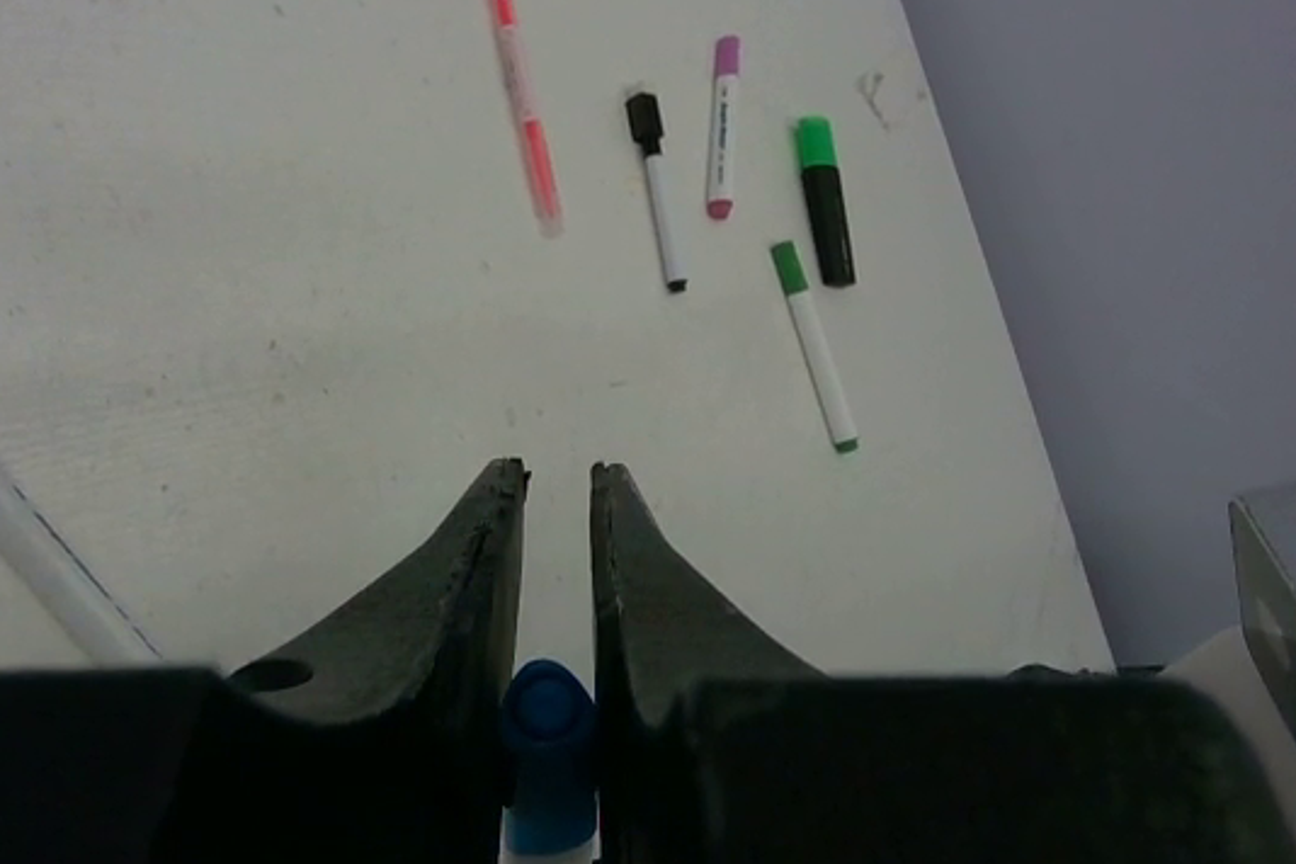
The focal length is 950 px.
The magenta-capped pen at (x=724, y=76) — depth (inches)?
21.5 inches
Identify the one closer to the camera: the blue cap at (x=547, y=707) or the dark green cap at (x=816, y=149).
the blue cap
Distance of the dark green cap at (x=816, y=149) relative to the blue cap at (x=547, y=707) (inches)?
20.0 inches
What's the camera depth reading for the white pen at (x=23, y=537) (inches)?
10.2 inches
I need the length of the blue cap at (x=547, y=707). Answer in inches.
0.9 inches
